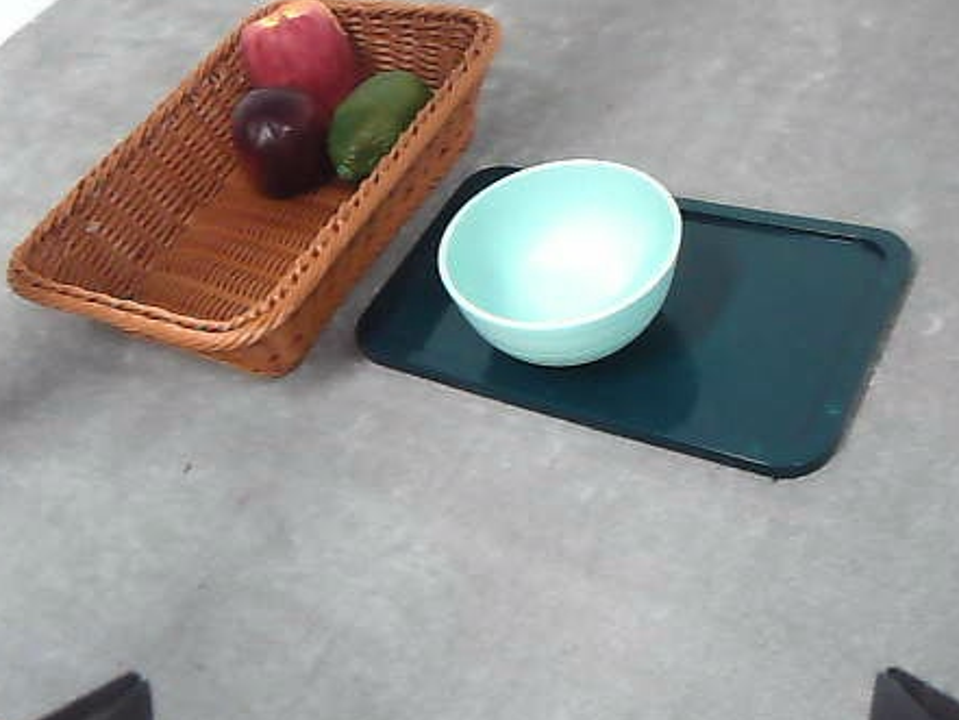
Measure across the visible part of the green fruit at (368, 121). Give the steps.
Physical size ≈ 7.4 cm
Opposite edges: (334, 163), (411, 72)
Size in pixels = sqrt((411 - 334)^2 + (163 - 72)^2) = 119 px
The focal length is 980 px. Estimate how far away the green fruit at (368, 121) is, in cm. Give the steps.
Distance from the camera = focal length * physical size / size in pixels = 980 * 7.4 / 119 = 60.9 cm
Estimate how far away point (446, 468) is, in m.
0.485
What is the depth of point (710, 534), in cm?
43.4
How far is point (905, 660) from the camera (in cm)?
38.4
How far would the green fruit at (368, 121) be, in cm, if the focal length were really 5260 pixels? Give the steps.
Distance from the camera = focal length * physical size / size in pixels = 5260 * 7.4 / 119 = 327.1 cm
